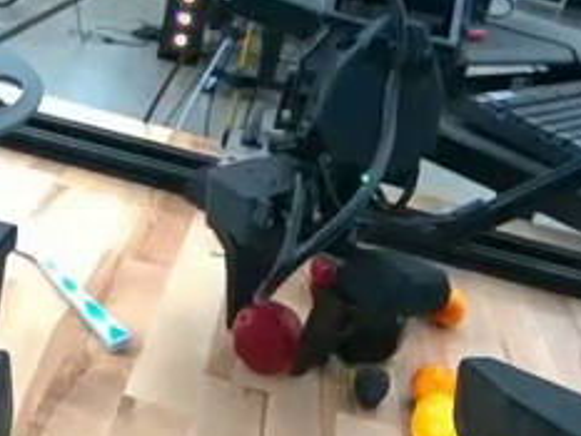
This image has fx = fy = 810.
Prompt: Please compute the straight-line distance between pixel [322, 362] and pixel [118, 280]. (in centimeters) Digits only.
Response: 12.7

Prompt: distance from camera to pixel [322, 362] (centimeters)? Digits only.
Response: 45.4

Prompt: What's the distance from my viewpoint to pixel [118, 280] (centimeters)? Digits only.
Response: 46.6

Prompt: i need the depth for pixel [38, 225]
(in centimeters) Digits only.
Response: 48.9

